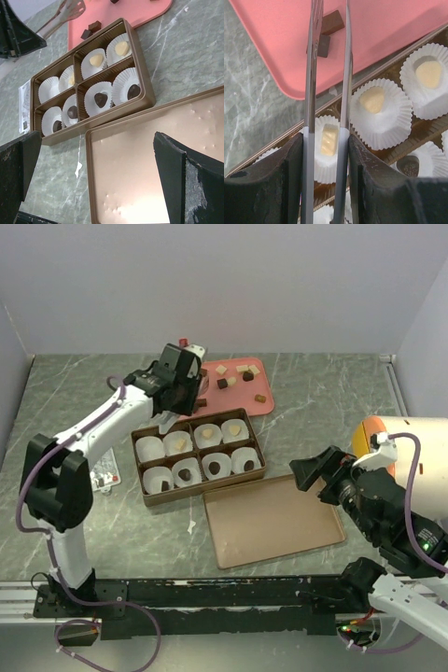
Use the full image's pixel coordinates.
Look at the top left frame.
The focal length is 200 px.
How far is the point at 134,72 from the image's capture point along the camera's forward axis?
42.1cm

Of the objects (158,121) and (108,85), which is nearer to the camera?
(158,121)

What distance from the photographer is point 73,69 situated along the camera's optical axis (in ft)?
1.631

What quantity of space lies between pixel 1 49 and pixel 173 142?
35.0 centimetres

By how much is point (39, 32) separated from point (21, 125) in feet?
1.081

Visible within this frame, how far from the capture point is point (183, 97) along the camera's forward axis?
364mm

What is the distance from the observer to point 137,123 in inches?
16.19

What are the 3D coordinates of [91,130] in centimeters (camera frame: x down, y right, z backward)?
(4.2, -4.8, -46.4)

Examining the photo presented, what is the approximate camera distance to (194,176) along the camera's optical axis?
0.083 metres

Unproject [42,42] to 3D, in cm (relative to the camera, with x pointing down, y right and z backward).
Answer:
(-14.4, -14.5, -41.4)

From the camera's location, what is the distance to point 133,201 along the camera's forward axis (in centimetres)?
37.5

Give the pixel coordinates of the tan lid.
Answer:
(183, 140)

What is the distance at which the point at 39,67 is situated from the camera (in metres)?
0.670

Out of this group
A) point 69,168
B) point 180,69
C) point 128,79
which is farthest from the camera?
point 69,168

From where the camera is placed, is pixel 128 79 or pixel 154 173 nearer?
pixel 154 173

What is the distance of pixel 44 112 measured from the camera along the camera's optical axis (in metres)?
0.546

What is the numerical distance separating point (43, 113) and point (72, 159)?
161 millimetres

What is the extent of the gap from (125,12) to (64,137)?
34.5 cm
